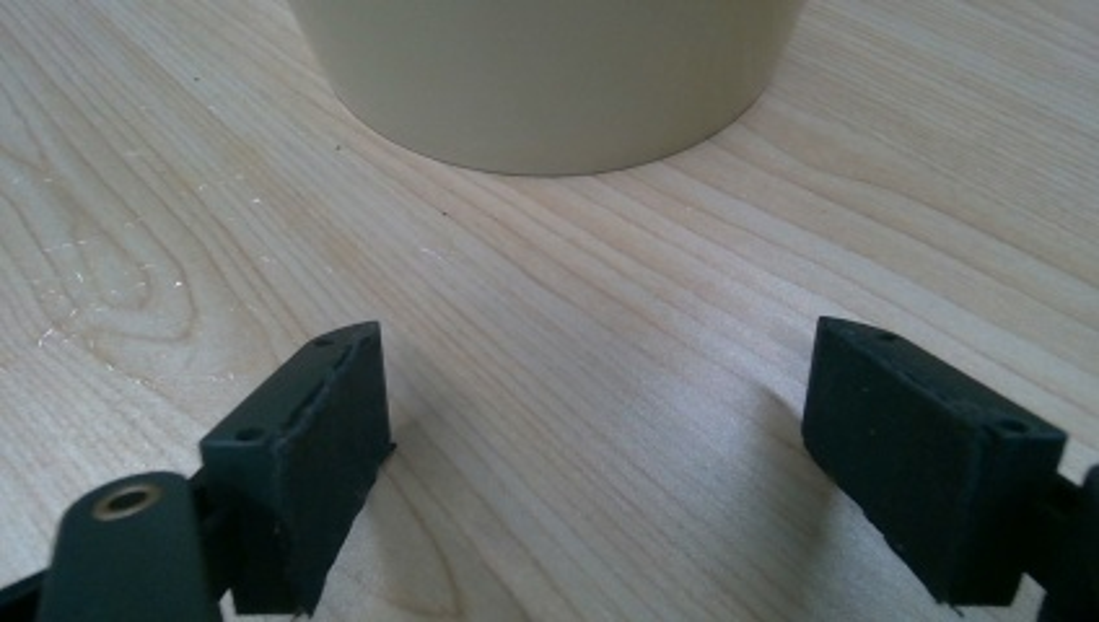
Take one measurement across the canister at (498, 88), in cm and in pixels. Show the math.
Actual size ≈ 10.6 cm
Edge pixels: (333, 88), (763, 88)
Apparent size = 763 - 333 = 430 px
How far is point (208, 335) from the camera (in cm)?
11.3
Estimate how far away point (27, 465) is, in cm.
10.0
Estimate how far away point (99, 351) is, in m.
0.111
